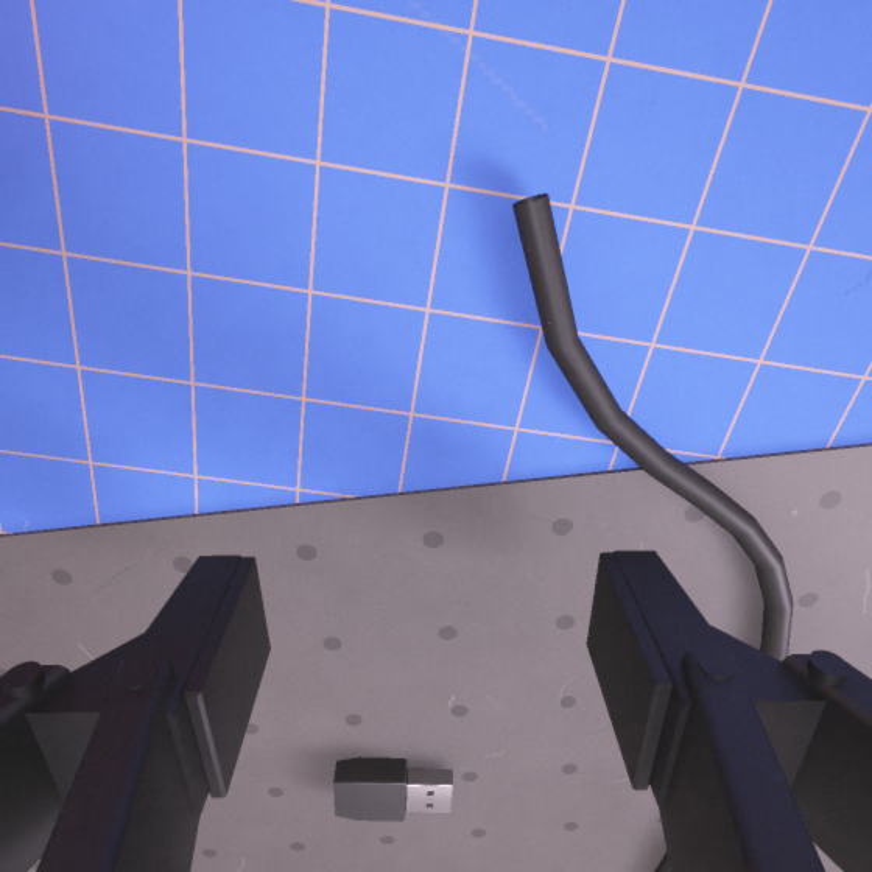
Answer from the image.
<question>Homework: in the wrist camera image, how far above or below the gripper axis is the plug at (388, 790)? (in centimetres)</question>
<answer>7.1 cm down</answer>
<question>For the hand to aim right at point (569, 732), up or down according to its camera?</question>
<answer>Down</answer>
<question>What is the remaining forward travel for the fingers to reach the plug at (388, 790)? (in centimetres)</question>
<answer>About 1.1 cm</answer>
